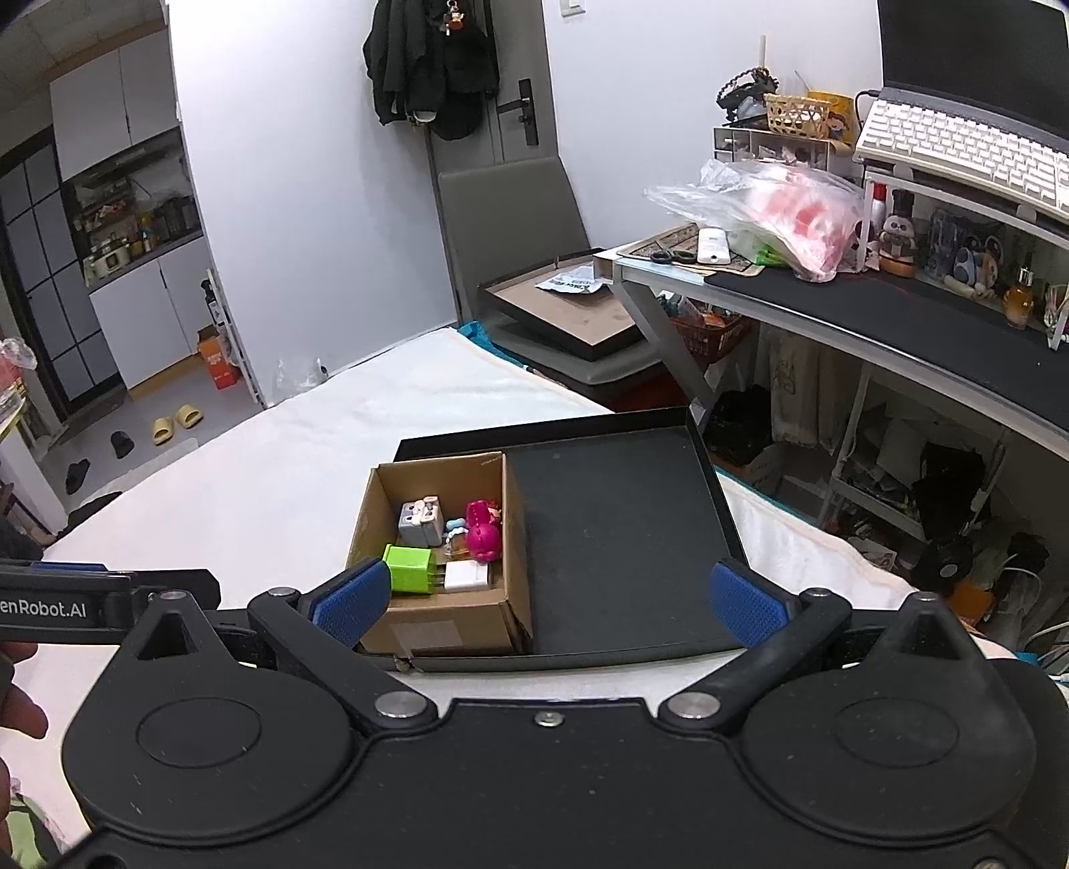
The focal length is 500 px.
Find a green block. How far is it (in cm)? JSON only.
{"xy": [409, 565], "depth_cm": 48.4}
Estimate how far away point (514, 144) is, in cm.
134.9
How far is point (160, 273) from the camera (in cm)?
208.0
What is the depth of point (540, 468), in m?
0.664
